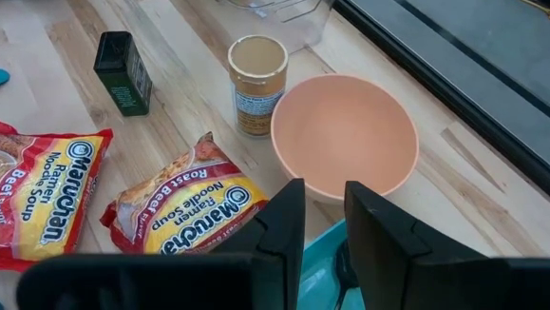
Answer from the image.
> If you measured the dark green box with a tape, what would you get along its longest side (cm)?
9.5
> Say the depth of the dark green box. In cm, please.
31.2
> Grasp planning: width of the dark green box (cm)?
4.8
